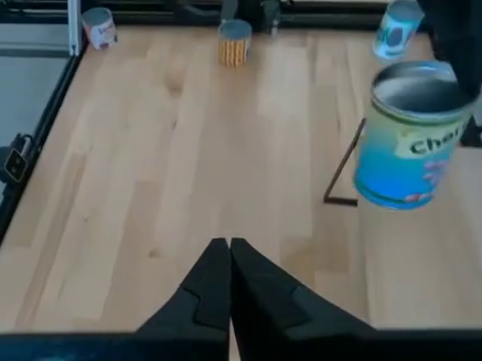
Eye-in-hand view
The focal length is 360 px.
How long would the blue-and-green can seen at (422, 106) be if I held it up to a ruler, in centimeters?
11.4 centimeters or so.
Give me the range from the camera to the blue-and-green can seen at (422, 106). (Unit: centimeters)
It's 24.8 centimeters away.
